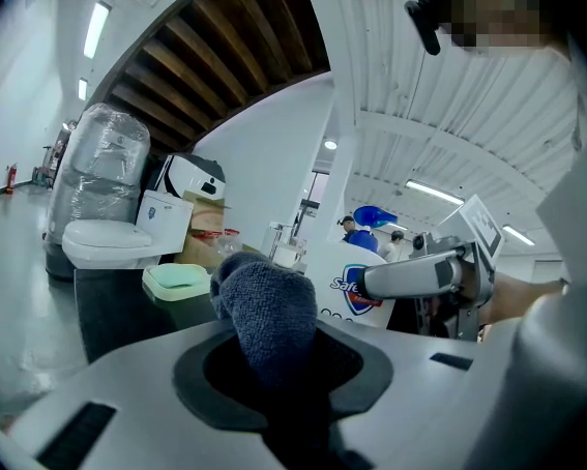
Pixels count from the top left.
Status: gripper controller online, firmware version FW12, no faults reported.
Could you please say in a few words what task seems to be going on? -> Handling a cloth with a gripper
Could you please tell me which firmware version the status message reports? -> The status message reports firmware version FW12.
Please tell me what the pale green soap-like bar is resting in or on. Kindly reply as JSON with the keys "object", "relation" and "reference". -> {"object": "pale green soap-like bar", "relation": "in", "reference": "shallow light-coloured dish"}
Need depth of pixel (409, 141) from the camera. Measure in feet. A rough figure will do. Reply in plain English. -> About 6 ft.
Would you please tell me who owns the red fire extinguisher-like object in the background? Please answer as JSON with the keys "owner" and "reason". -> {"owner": null, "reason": "The photo cannot show who owns it, so I can't tell."}
